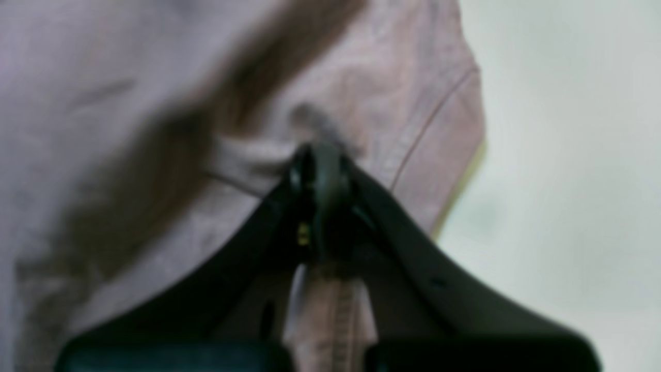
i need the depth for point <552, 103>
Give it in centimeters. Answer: About 10.6 centimetres.
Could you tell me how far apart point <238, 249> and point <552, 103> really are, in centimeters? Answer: About 12.2 centimetres.
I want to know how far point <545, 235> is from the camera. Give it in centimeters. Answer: About 10.5 centimetres.
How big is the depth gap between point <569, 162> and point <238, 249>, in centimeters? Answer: About 3.8 centimetres.
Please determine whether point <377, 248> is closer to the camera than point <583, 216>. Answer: Yes.
